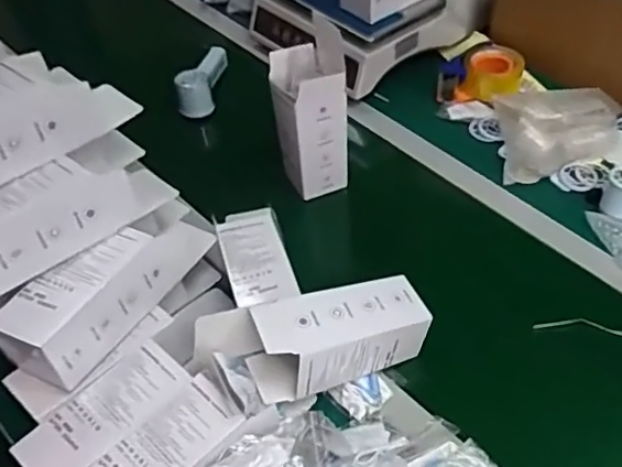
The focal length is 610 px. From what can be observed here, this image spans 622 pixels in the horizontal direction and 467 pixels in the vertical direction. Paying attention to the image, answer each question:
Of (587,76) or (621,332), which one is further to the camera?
(587,76)

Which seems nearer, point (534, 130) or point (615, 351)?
point (615, 351)

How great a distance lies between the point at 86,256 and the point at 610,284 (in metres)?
0.632

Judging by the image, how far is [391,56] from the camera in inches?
40.37

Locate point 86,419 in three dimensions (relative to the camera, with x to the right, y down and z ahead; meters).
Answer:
(-0.219, 0.184, 0.624)

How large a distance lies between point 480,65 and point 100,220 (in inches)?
26.18

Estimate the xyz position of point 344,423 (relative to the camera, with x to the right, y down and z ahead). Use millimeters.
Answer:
(37, 209, 662)

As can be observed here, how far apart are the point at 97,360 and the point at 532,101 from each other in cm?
72.1

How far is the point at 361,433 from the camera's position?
25.10 inches

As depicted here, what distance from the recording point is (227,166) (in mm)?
1103

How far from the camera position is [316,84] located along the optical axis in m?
0.788

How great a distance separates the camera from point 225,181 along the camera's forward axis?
1106 millimetres

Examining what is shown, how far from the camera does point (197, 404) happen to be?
0.623 meters

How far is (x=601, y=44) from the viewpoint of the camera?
1.186m

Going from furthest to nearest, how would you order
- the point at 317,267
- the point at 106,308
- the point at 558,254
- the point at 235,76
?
the point at 235,76, the point at 317,267, the point at 558,254, the point at 106,308

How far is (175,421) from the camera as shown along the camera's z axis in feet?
2.008

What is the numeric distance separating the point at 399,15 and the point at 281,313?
0.595 m

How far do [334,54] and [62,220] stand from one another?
0.371 metres

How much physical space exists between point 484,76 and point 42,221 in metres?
0.714

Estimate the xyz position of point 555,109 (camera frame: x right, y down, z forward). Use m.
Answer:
(0.388, -0.197, 0.945)

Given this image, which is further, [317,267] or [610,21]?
[610,21]

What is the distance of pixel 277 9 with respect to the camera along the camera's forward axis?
112.9 centimetres

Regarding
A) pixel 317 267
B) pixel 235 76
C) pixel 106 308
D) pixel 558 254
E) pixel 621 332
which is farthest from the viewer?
pixel 235 76
